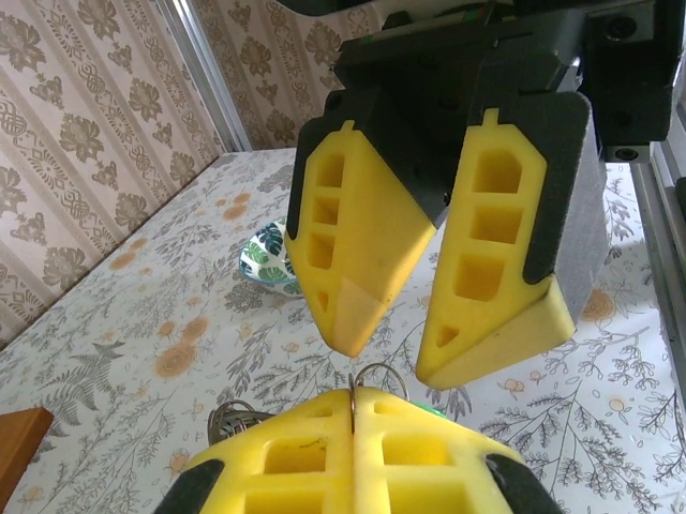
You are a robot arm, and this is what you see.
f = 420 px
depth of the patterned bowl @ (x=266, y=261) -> About 47.9cm
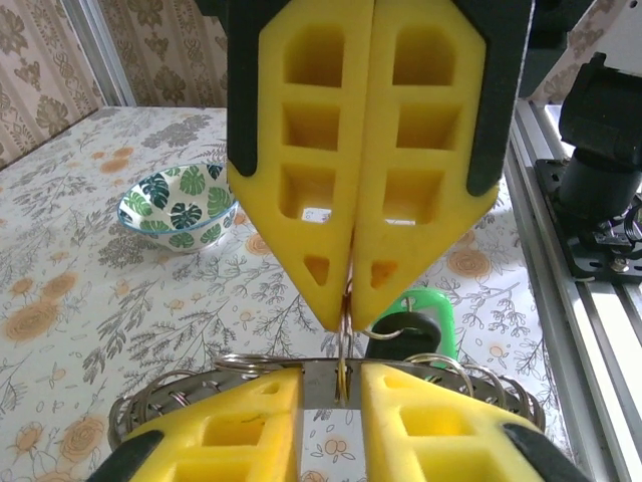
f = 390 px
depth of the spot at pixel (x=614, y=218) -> About 37.3cm
